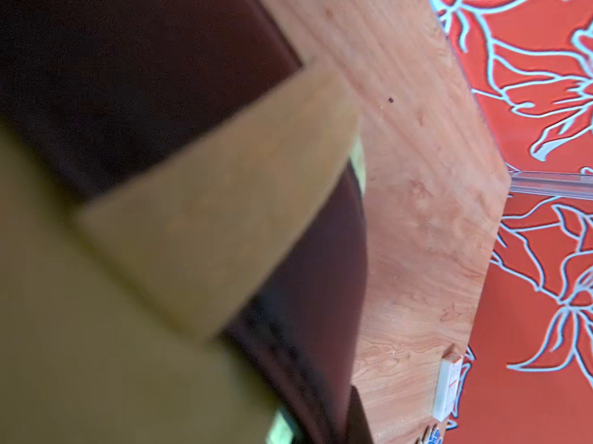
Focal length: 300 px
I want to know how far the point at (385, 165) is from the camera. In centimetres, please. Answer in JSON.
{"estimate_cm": 27.9}
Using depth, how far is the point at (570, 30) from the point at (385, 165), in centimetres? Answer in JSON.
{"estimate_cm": 24.1}
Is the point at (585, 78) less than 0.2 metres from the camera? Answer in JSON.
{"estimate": false}
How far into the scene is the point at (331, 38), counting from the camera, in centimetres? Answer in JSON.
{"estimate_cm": 21.4}
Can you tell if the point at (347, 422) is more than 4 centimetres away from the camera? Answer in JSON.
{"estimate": true}
